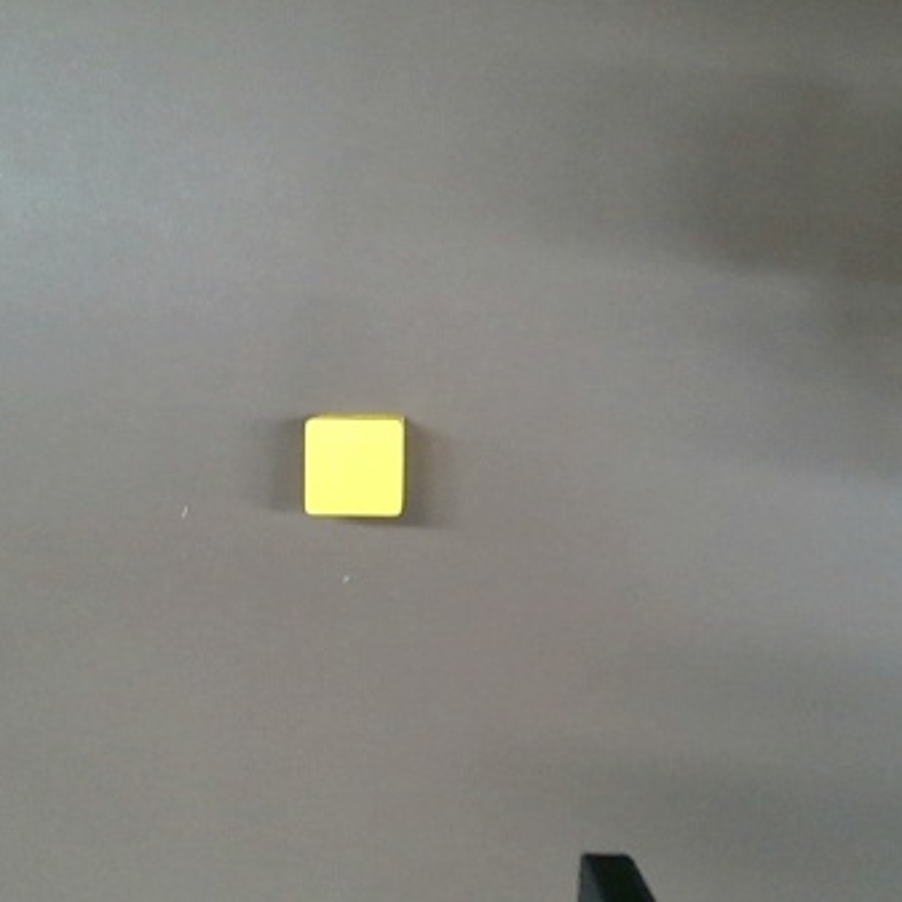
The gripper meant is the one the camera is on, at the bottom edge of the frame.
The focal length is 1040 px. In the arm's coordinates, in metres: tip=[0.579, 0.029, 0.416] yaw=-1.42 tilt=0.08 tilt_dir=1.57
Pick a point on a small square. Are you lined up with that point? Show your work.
Small square: at (354, 456)
Spot straight below the gripper: (388, 529)
Error right in the image ≈ -0.014 m
Error up in the image ≈ 0.045 m
Image right, in the arm's axes = (cos(yaw), sin(yaw)) = (cos(-1.42), sin(-1.42)) = (0.150, -0.989)
Image up, in the arm's axes = (-sin(yaw), cos(yaw)) = (0.989, 0.150)
Move = error right × image right + error up × image up = -0.014 × (0.150, -0.989) + 0.045 × (0.989, 0.150) = (0.042, 0.021) m
New position = tip + move = (0.579, 0.029) + (0.042, 0.021) = (0.621, 0.050) m
Distance to move = √(0.042² + 0.021²) = 0.047 m
Lined up (within 0.02 m)? 0.047 ≥ 0.02, so no
